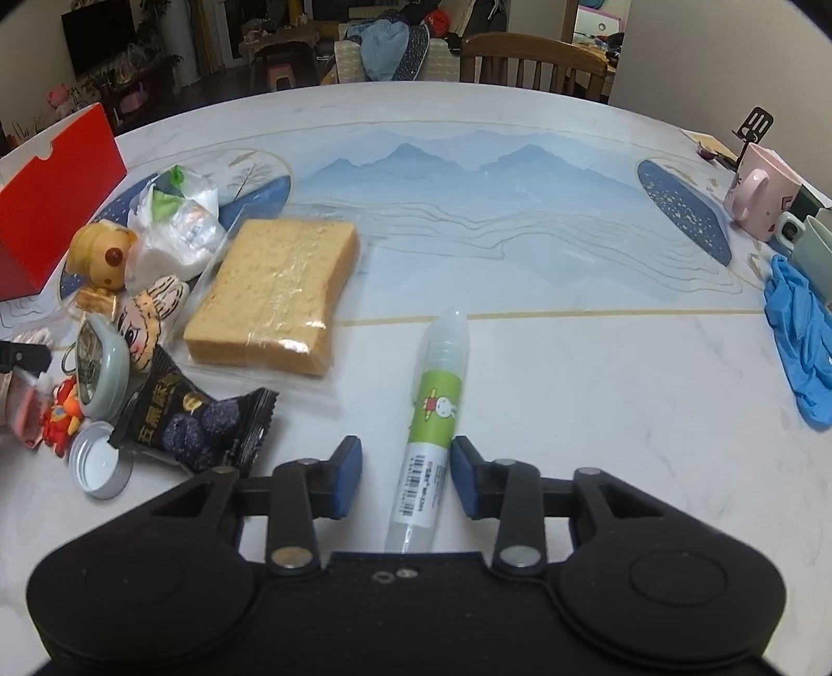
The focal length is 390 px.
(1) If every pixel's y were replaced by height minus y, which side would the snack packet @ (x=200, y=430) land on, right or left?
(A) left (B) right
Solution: A
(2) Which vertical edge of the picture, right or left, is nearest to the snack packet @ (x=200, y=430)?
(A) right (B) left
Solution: B
